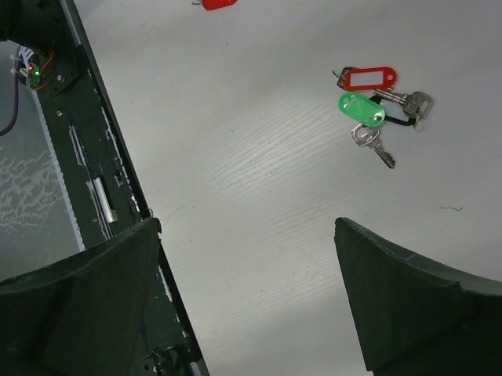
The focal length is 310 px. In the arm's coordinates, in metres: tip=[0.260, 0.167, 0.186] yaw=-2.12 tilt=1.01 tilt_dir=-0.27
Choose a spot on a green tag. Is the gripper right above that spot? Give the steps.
Green tag: at (356, 106)
Going straight down, the gripper lands at: (316, 215)
Offset right in the picture ≈ 0.041 m
Offset up in the picture ≈ 0.107 m
Picture right, in the arm's axes = (cos(yaw), sin(yaw)) = (cos(-2.12), sin(-2.12)) = (-0.522, -0.853)
Picture up, in the arm's axes = (-sin(yaw), cos(yaw)) = (0.853, -0.522)
Move = offset right × picture right + offset up × picture up = 0.041 × (-0.522, -0.853) + 0.107 × (0.853, -0.522) = (0.070, -0.091) m
Goal = tip + move = (0.260, 0.167) + (0.070, -0.091) = (0.330, 0.076) m
Distance to move = √(0.070² + (-0.091)²) = 0.115 m
Lined up (within 0.02 m)? 0.115 ≥ 0.02, so no
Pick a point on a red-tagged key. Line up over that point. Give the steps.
Red-tagged key: at (380, 77)
Going straight down, the gripper lands at: (316, 215)
Offset right in the picture ≈ 0.065 m
Offset up in the picture ≈ 0.132 m
Picture right, in the arm's axes = (cos(yaw), sin(yaw)) = (cos(-2.12), sin(-2.12)) = (-0.522, -0.853)
Picture up, in the arm's axes = (-sin(yaw), cos(yaw)) = (0.853, -0.522)
Move = offset right × picture right + offset up × picture up = 0.065 × (-0.522, -0.853) + 0.132 × (0.853, -0.522) = (0.079, -0.124) m
Goal = tip + move = (0.260, 0.167) + (0.079, -0.124) = (0.339, 0.043) m
Distance to move = √(0.079² + (-0.124)²) = 0.147 m
Lined up to begin with (within 0.02 m)? 0.147 ≥ 0.02, so no
